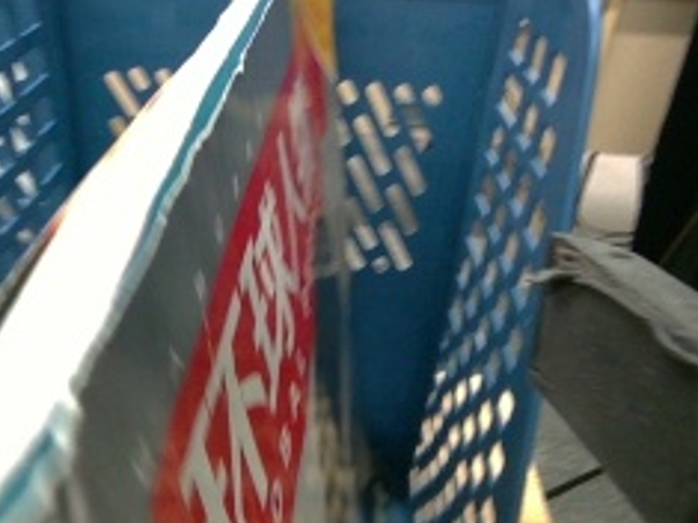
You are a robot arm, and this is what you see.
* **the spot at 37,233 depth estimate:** 9 inches
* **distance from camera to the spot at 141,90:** 10 inches
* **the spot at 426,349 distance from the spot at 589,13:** 7 inches
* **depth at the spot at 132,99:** 10 inches
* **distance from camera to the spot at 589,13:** 6 inches
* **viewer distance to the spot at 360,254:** 11 inches
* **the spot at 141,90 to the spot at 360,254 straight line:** 5 inches
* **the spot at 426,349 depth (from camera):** 12 inches
